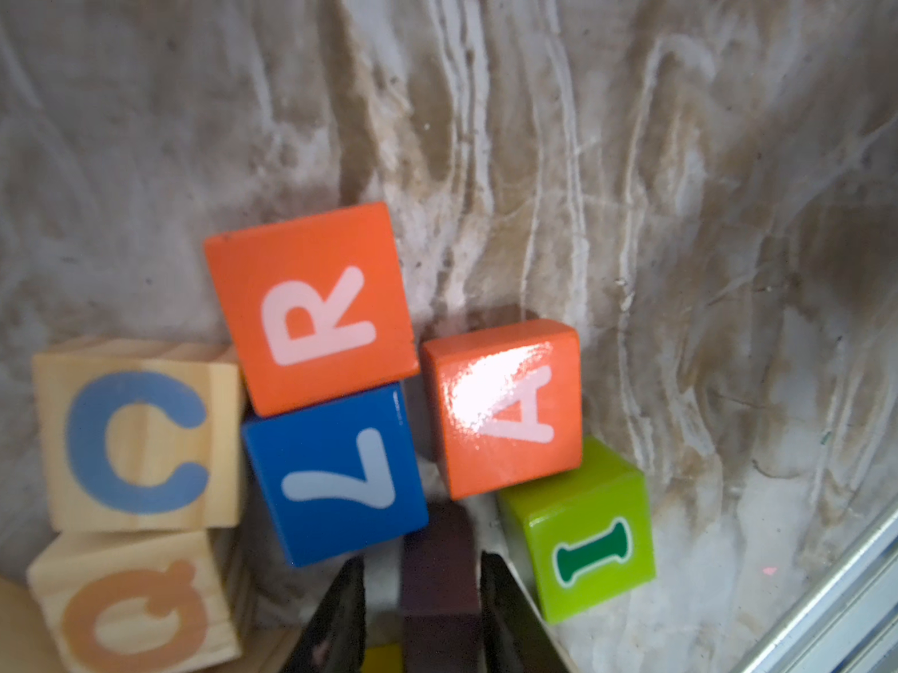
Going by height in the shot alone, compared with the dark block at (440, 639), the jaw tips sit higher.
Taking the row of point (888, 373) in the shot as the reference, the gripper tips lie below it.
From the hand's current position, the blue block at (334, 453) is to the left.
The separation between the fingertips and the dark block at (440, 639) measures 21 millimeters.
